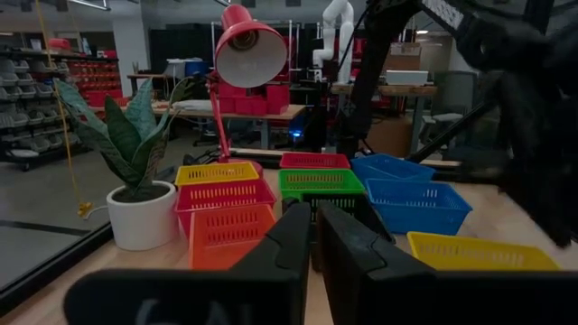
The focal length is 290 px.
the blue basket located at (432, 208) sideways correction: 21.5 cm to the right
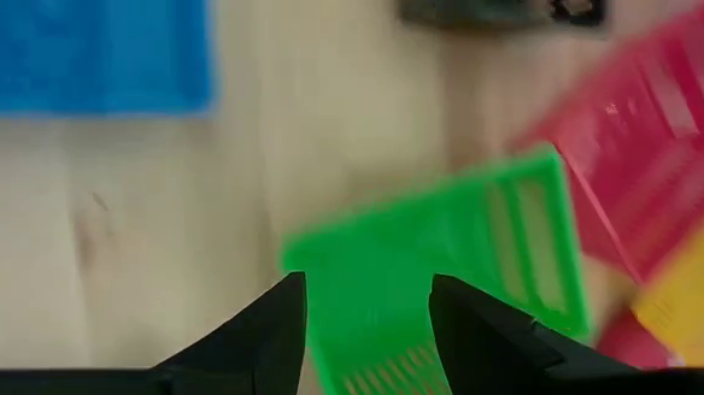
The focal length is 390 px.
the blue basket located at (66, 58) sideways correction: 13.5 cm to the left
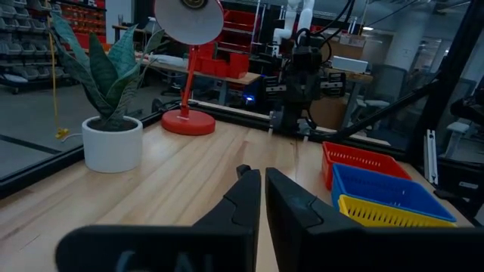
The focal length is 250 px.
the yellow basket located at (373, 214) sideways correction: 17.2 cm to the right
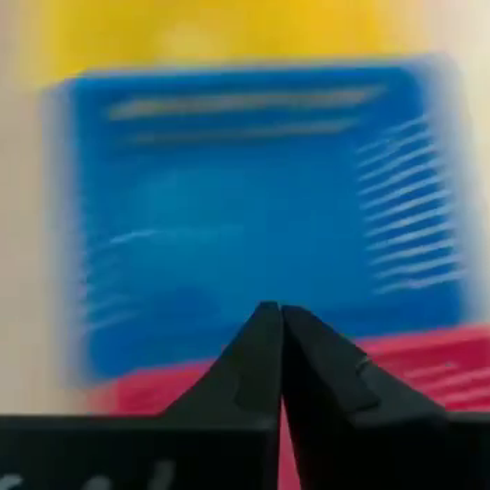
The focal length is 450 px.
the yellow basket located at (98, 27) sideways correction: 8.4 cm to the left
